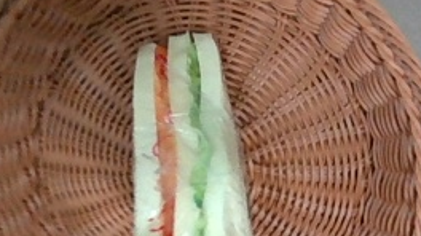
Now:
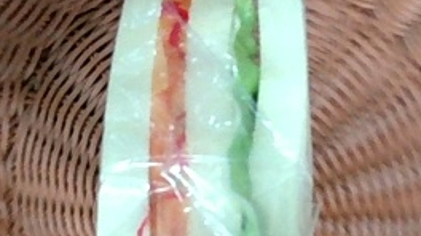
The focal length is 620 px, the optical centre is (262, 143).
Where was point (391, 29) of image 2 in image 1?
[309, 29]
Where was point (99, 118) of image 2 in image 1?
[106, 101]
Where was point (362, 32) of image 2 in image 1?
[290, 32]
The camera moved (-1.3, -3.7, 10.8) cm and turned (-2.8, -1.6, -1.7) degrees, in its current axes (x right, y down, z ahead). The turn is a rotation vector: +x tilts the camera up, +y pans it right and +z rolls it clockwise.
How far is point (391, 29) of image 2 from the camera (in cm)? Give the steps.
Same point in image 1: (309, 29)
Lens distortion: small
With the camera's turn undone = (309, 29) rotated by (2.8, 1.6, 1.7) degrees = (331, -1)
Disparity in x = 331 - 391 = -60 px
Pixels from centre = 331 - 262 = 69 px
Depth = (focal length * move right - pixels from centre * move ahead) / disparity = (620 * (-1.3) - 69 * 10.8) / (-60) = (-806 - 745.2) / (-60) = -1551.2 / (-60) = 25.9 cm
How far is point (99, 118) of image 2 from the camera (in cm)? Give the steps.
Same point in image 1: (106, 101)
Lens distortion: small
With the camera's turn undone = (106, 101) rotated by (2.8, 1.6, 1.7) degrees = (125, 66)
Disparity in y = 66 - 118 = -52 px
Pixels from centre = 66 - 143 = -77 px
Depth = (focal length * move down - pixels from centre * move ahead) / disparity = (620 * (-3.7) - (-77) * 10.8) / (-52) = (-2294 - (-831.6)) / (-52) = -1462.4 / (-52) = 28.1 cm
